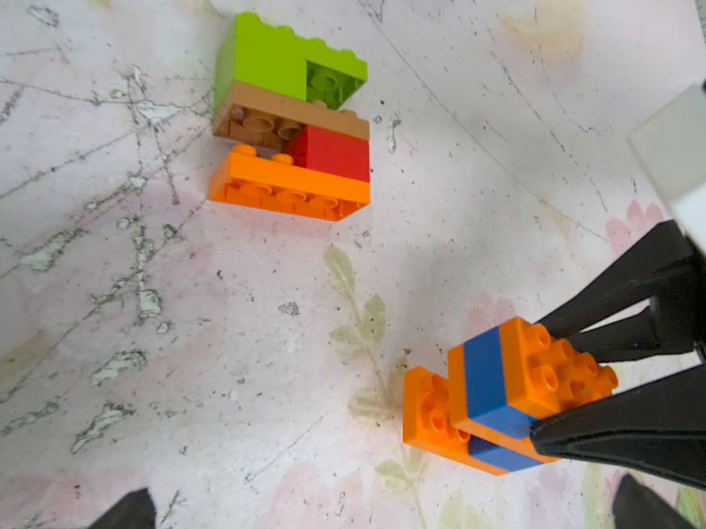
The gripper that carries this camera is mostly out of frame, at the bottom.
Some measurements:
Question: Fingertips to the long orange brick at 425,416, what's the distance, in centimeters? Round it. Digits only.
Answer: 12

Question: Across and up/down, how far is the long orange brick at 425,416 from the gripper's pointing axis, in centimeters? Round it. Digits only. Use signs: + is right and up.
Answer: [2, -7]

